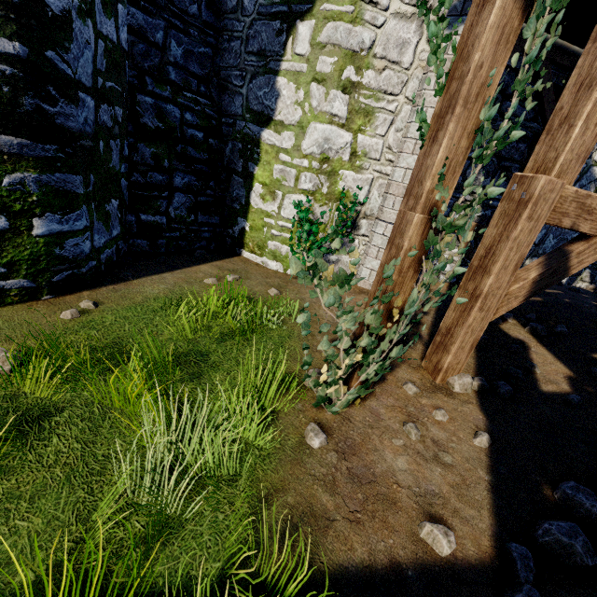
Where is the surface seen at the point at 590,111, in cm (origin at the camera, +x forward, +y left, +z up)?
(271, -264, 169)

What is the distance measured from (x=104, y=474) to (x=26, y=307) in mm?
2571

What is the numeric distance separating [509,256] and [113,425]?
409cm

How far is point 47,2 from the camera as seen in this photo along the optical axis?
2.82m

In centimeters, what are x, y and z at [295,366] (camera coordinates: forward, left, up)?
(364, 4, -83)

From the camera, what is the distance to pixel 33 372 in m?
2.68

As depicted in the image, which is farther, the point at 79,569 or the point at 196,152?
the point at 196,152

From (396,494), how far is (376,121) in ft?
18.9

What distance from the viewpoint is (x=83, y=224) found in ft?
12.8

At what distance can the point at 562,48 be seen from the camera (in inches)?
206

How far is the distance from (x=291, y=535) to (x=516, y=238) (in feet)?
11.1

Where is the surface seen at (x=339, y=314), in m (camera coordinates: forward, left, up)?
(2.31, -0.31, -0.13)

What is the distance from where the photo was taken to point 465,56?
2.22 m

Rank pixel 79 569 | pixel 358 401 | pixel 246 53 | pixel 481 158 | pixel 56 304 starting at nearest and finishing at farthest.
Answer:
pixel 79 569 → pixel 481 158 → pixel 358 401 → pixel 56 304 → pixel 246 53

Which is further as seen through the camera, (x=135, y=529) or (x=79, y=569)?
(x=135, y=529)

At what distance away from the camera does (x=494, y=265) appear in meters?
3.25

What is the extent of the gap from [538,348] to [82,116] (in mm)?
7314

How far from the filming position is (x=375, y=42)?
4.95 m

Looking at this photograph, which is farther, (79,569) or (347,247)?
(347,247)

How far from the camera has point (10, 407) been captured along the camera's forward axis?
2.34 m

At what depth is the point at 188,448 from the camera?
2.21 m

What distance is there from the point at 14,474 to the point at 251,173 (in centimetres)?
587

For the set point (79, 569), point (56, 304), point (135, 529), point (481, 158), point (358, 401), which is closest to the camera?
point (79, 569)
